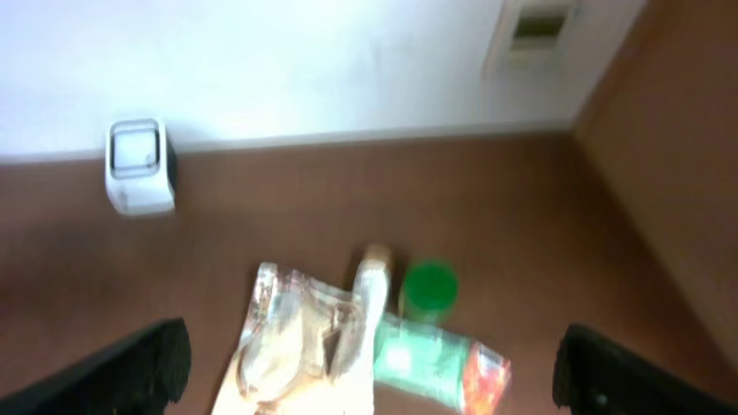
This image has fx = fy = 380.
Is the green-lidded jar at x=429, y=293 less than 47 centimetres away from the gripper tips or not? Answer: Yes
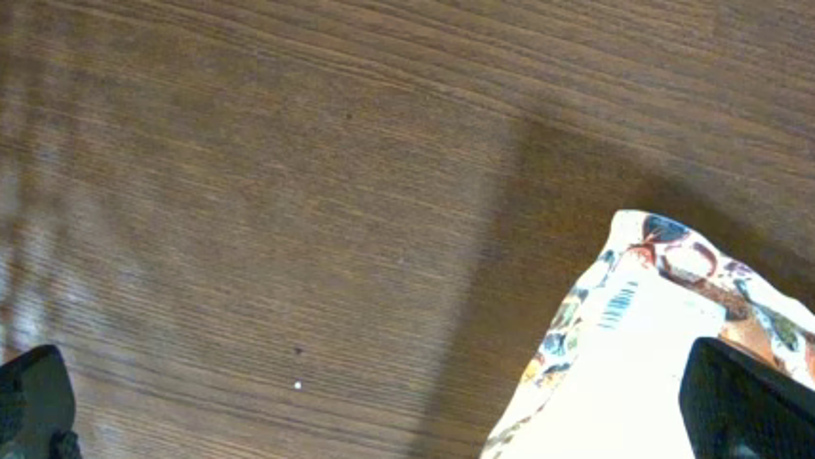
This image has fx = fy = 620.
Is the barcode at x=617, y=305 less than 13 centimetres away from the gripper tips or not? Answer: No
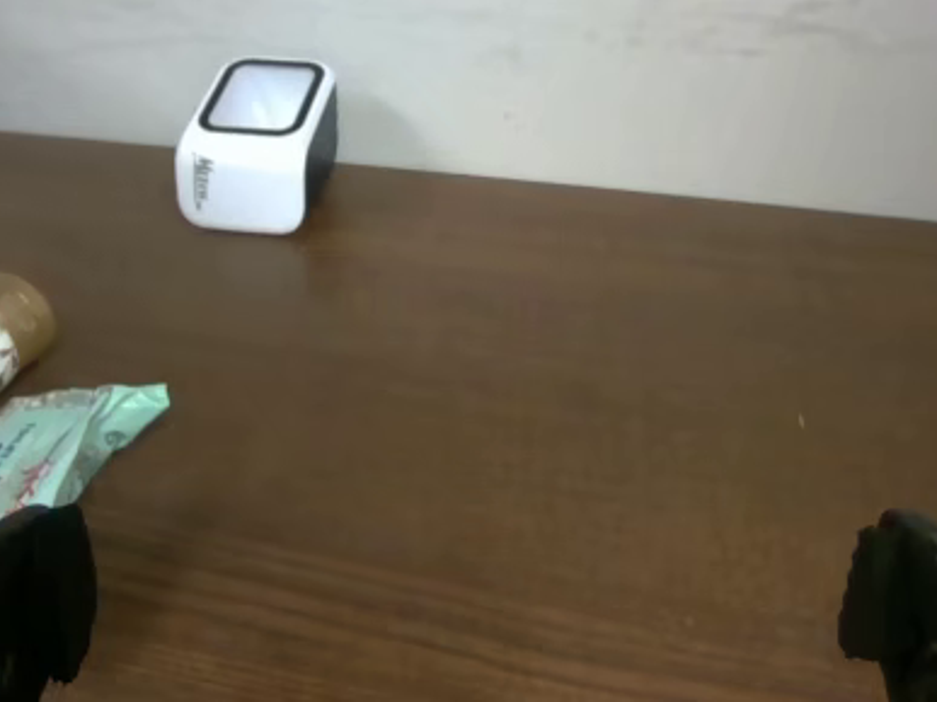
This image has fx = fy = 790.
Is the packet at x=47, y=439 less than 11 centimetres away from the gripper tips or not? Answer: No
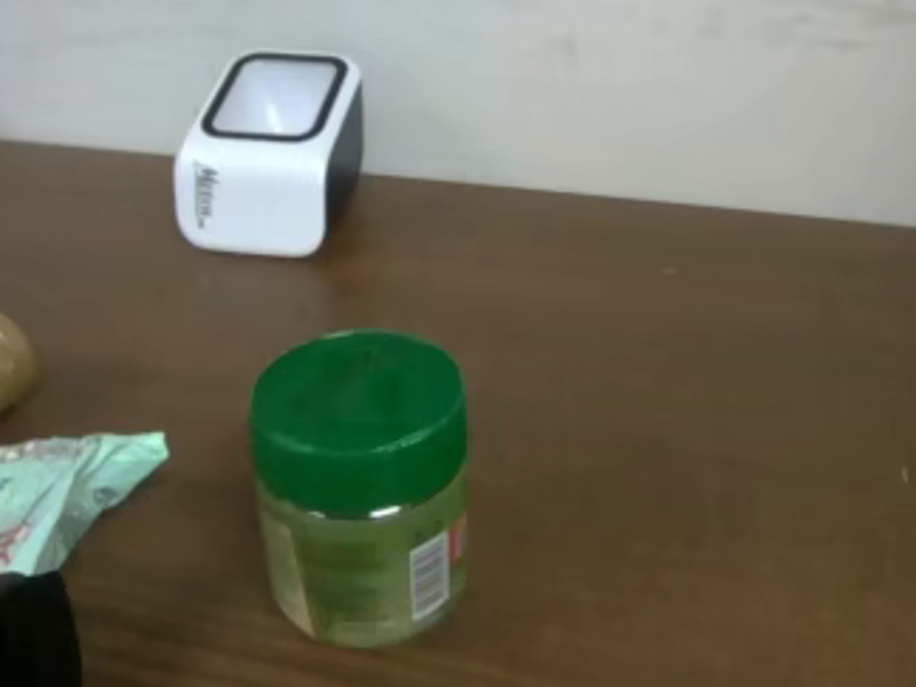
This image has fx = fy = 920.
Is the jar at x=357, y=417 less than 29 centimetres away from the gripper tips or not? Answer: Yes
